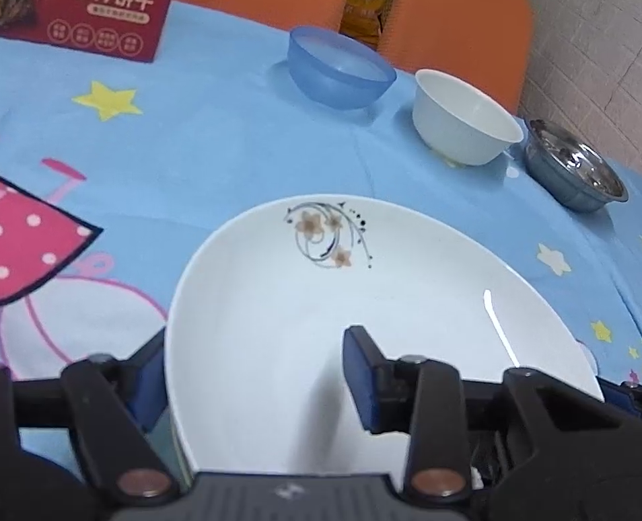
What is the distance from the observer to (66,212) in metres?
0.224

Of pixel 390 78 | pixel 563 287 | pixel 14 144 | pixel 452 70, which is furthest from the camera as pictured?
pixel 452 70

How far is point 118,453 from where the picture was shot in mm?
67

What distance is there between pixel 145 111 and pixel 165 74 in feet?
0.206

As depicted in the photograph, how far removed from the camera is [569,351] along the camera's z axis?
0.184 meters

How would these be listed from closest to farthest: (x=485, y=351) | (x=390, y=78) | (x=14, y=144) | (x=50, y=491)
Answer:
(x=50, y=491), (x=485, y=351), (x=14, y=144), (x=390, y=78)

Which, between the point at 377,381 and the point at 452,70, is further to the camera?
the point at 452,70

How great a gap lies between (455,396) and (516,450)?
0.053ft

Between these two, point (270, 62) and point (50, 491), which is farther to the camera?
point (270, 62)

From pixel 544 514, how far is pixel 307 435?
10.8cm

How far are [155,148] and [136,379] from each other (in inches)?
8.26

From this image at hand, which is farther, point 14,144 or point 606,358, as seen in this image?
point 606,358

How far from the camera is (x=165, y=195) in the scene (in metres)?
0.261

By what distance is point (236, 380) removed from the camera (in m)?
0.150

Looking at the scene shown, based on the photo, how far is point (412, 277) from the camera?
208 millimetres

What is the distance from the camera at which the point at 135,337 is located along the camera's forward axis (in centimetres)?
19.5

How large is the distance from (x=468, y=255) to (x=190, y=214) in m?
0.143

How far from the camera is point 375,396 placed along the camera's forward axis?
113 mm

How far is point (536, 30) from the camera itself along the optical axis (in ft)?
3.960

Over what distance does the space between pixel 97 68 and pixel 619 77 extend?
1063mm

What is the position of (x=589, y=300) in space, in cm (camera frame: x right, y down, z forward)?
(21.9, 3.7, 36.6)

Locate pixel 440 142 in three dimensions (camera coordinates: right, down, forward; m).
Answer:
(0.105, -0.101, 0.420)

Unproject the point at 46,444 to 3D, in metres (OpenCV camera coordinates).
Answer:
(-0.090, 0.064, 0.141)
